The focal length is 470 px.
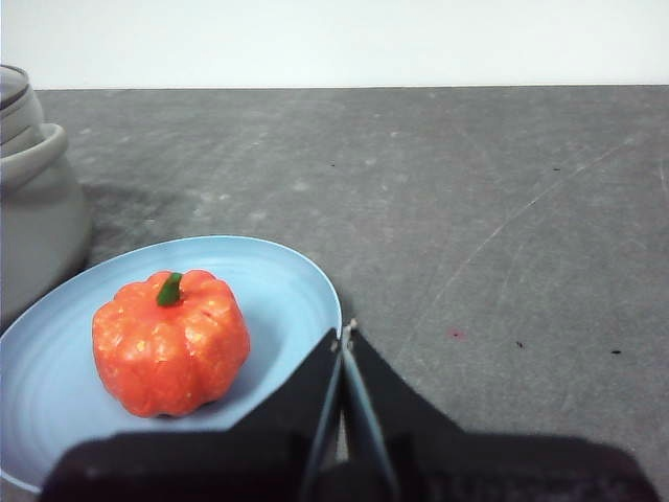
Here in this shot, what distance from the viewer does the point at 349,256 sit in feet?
1.219

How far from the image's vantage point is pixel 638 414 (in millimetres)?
240

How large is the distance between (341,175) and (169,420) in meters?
0.306

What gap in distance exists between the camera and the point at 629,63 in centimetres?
65.8

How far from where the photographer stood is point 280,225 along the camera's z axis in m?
0.416

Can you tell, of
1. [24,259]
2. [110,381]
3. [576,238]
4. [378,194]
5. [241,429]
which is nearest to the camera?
[241,429]

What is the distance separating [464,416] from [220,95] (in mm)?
664

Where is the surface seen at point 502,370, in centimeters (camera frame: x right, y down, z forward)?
(9.1, 6.9, 26.9)

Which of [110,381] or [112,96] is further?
[112,96]

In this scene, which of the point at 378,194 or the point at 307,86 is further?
the point at 307,86

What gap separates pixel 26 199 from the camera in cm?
27.8

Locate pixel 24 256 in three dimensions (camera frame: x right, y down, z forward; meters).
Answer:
(-0.196, 0.004, 0.292)

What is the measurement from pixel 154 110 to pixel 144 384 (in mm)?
590

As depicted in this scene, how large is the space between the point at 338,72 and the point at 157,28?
30.0 centimetres

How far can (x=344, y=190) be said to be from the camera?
0.463 m

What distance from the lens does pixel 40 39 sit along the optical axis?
0.808m

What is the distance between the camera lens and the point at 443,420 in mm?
84

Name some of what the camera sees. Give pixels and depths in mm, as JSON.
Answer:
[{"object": "pumpkin", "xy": [170, 341], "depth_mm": 228}]
